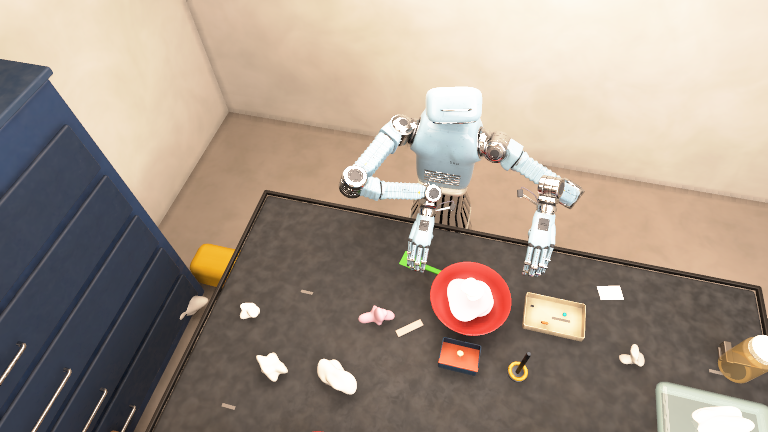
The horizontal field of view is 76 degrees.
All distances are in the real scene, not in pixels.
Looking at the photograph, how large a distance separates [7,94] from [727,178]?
11.753ft

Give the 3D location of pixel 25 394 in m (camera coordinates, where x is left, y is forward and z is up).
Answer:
(1.238, 1.698, -0.617)

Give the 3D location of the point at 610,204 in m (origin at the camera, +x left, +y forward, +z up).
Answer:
(-1.434, 3.112, 0.073)

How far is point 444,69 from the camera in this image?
2.883m

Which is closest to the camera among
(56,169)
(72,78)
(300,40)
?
(56,169)

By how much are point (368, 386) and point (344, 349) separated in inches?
6.43

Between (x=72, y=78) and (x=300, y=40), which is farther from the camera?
(x=300, y=40)

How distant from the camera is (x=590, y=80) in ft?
8.850

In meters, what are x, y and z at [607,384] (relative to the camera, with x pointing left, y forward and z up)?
(-0.785, 1.726, -0.592)

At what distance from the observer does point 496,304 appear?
1.882 m

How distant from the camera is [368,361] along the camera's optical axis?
5.892 ft

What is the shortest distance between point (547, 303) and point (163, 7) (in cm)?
256.3

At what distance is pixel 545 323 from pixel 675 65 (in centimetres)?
160.4

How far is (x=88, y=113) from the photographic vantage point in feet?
7.857

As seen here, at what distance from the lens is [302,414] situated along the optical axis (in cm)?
169.7

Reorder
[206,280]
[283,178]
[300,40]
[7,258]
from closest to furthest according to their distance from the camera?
[7,258] < [206,280] < [300,40] < [283,178]

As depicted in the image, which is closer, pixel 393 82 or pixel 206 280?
pixel 206 280

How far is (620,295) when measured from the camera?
75.35 inches

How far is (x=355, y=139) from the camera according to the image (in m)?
3.493

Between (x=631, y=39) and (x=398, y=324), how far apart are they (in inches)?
72.56

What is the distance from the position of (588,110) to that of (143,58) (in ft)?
8.289

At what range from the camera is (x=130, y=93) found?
2648mm

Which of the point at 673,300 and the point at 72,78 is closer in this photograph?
the point at 673,300
